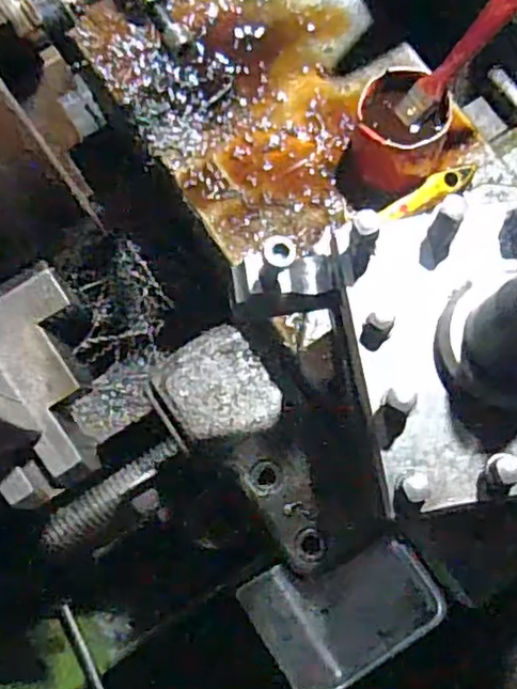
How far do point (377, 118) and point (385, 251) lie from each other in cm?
18.1

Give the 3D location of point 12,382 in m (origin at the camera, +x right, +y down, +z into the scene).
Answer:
(-0.130, 0.021, 0.366)

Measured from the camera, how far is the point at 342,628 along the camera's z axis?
49.3 centimetres

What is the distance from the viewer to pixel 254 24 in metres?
0.544

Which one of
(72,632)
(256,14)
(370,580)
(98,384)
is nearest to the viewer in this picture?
(370,580)

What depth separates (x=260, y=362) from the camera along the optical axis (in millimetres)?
526

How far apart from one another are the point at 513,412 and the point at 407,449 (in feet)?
0.162

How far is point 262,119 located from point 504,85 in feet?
0.761

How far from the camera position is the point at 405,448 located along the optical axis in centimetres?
29.7

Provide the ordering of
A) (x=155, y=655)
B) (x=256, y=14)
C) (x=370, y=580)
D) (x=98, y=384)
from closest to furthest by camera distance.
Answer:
(x=370, y=580) < (x=256, y=14) < (x=98, y=384) < (x=155, y=655)

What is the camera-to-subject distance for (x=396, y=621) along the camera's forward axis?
1.598 ft

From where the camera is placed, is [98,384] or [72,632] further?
[72,632]

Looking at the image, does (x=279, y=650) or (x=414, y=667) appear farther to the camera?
(x=414, y=667)

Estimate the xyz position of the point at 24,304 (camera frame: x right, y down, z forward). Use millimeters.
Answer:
(-126, -21, 373)

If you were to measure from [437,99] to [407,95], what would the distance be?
2.1 centimetres

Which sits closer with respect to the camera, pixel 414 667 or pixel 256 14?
pixel 256 14

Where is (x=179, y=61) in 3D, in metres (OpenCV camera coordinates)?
(-0.060, -0.218, 0.535)

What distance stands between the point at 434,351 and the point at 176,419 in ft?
0.874

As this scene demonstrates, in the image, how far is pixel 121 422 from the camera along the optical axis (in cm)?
68.2

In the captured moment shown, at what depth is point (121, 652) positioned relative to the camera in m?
0.860

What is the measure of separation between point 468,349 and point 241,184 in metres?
0.269

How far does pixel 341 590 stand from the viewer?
1.631ft

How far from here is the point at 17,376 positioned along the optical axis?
14.46 inches
